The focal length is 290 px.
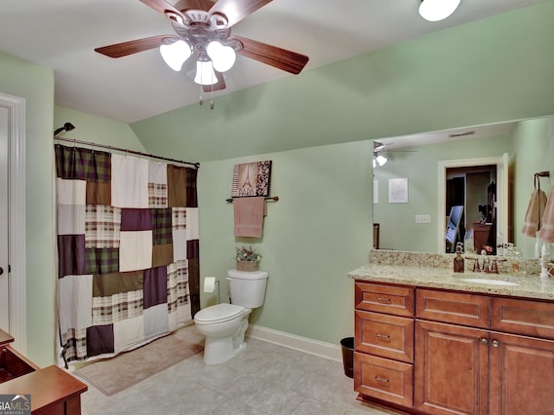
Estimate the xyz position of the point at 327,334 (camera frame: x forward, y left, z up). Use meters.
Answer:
(2.67, -0.46, -1.17)

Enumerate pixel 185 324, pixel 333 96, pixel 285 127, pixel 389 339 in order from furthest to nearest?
pixel 185 324
pixel 285 127
pixel 333 96
pixel 389 339

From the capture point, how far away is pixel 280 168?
9.69ft

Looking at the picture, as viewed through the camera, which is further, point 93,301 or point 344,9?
point 93,301

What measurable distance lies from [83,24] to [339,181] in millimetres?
2094

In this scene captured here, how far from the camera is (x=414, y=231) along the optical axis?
2.33m

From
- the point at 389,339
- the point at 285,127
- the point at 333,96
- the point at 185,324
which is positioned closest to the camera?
the point at 389,339

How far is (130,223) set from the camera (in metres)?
2.87

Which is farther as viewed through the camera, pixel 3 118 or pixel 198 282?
pixel 198 282

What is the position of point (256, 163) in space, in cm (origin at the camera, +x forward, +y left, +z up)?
(308, 22, 47)

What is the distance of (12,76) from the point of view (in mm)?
2035

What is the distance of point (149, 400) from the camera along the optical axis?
2.05 metres

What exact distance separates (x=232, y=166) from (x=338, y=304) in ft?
5.98

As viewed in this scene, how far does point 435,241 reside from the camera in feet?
7.32

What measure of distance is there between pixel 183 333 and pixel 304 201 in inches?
77.3

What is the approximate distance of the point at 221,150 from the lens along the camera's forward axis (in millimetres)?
3241

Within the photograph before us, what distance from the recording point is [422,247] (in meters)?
2.27

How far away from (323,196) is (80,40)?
6.91ft

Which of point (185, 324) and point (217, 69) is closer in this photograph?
point (217, 69)

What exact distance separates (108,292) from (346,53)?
2795 millimetres

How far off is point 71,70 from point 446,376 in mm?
3304

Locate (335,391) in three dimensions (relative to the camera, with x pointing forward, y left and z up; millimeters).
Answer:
(2145, -428, -1352)

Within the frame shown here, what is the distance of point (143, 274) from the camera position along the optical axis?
296cm
